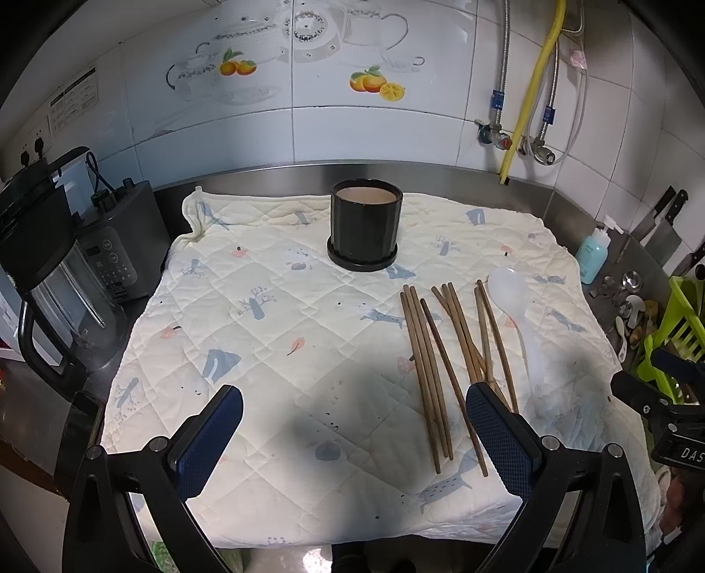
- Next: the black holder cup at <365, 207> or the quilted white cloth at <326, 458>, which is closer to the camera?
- Closer: the quilted white cloth
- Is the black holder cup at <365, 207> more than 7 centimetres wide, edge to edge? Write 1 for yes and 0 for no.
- 1
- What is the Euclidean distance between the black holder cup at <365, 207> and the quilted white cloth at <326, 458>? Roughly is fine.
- Looks like 0.29 metres.
